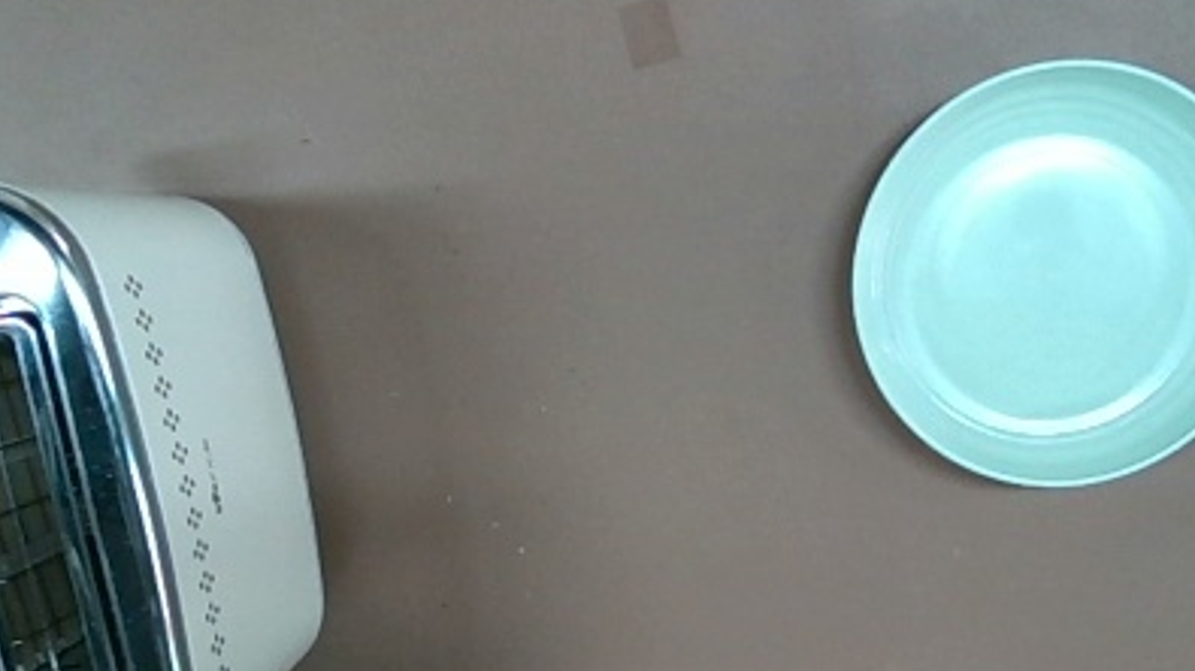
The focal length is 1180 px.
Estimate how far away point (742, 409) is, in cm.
58.9
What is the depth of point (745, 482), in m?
0.596
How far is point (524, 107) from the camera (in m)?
0.567
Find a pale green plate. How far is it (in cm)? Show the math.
Pixel: (1066, 276)
Opposite edges: (1067, 61), (1067, 488)
Apparent size = 488 − 61 = 427 px
Physical size ≈ 19.9 cm
Distance = focal length × physical size / apparent size = 1180 × 19.9 / 427 = 55.0 cm
